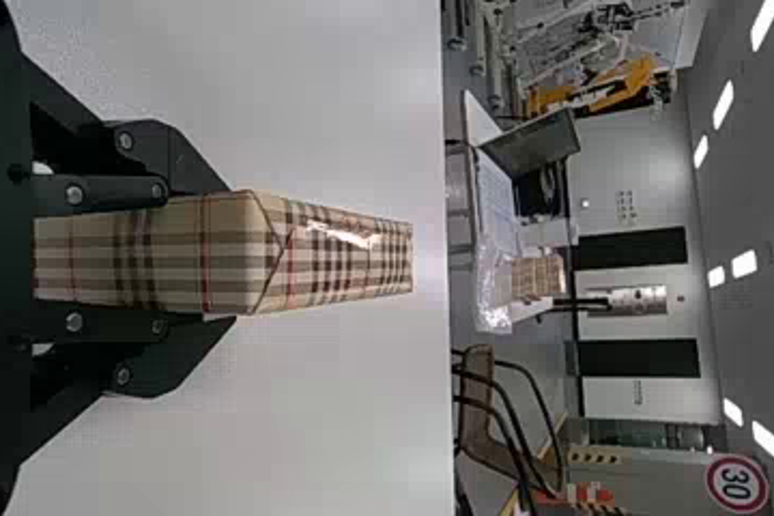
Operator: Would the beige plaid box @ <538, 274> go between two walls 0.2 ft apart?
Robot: No
